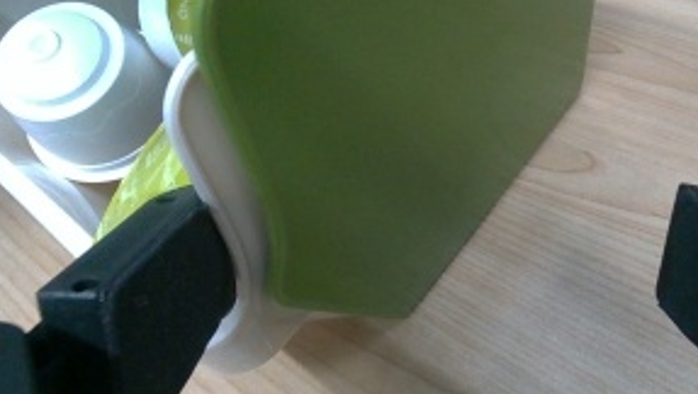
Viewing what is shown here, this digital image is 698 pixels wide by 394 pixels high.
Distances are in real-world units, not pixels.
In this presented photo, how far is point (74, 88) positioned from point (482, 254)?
134 mm

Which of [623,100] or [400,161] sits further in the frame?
[623,100]

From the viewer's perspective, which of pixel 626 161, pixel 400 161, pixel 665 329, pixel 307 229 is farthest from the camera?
pixel 626 161

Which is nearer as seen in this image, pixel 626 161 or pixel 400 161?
pixel 400 161

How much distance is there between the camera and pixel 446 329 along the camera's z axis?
0.163 metres

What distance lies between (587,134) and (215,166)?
0.527 feet

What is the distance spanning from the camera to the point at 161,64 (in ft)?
0.559

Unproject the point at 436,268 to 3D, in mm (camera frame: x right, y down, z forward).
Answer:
(28, 23, 168)

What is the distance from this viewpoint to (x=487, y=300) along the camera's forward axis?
16.5 centimetres

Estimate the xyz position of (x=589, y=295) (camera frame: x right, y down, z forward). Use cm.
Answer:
(7.5, 3.1, 15.8)

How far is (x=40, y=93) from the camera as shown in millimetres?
156

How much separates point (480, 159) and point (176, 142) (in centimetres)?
10.1

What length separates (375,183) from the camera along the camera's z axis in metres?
0.116

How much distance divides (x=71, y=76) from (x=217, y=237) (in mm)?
99

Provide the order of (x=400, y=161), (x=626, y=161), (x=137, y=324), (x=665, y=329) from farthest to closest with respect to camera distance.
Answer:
(x=626, y=161) → (x=665, y=329) → (x=400, y=161) → (x=137, y=324)

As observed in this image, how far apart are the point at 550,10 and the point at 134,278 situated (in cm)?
13.4

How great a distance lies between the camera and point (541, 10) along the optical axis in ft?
0.467

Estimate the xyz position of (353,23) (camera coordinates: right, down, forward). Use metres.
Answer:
(0.001, -0.029, 0.088)

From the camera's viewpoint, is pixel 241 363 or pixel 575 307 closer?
pixel 241 363

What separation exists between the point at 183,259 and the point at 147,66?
0.356ft

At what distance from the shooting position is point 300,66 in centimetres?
8.4

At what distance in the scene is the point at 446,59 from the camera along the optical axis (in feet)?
0.380

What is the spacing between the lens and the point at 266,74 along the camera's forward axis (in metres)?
0.079
